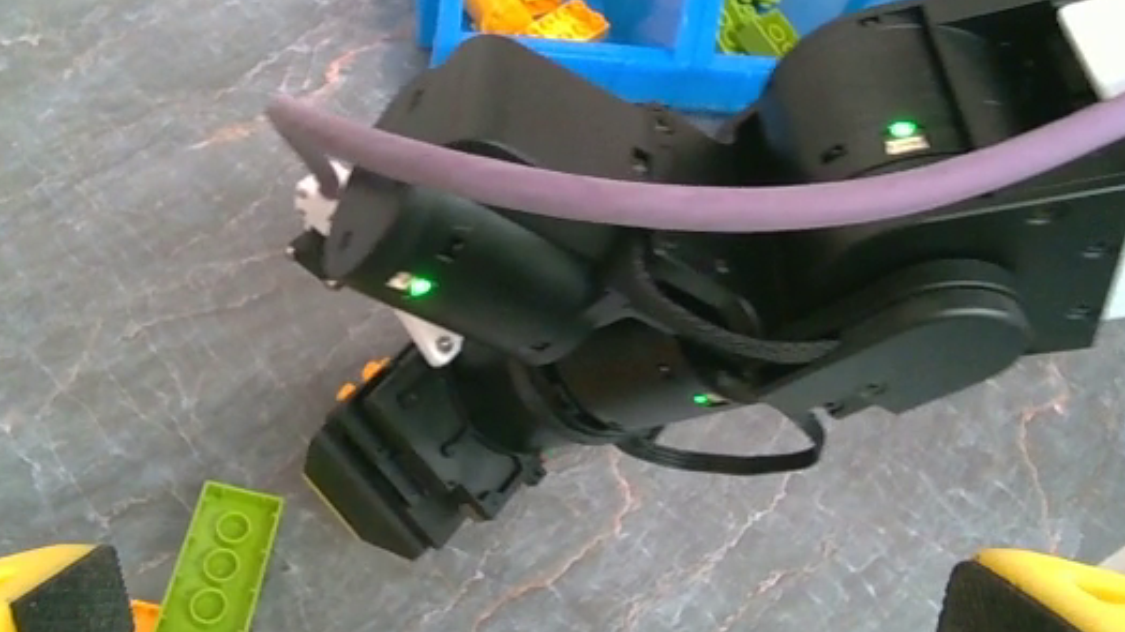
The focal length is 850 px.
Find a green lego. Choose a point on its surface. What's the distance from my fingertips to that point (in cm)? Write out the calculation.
Where the fingertips would meet: at (536, 588), depth ≈ 9.4 cm
Green lego: at (219, 568), depth ≈ 31.7 cm
Ahead = object depth - fingertip depth = 31.7 - 9.4 = 22.3 cm
Right of the fingertips ≈ -11.7 cm
Down from the fingertips ≈ 7.6 cm
Total distance = √(ahead² + right² + down²) = √(22.3² + (-11.7)² + 7.6²) = 26.3 cm
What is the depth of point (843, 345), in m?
0.178
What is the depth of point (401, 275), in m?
0.190
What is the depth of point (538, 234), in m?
0.193
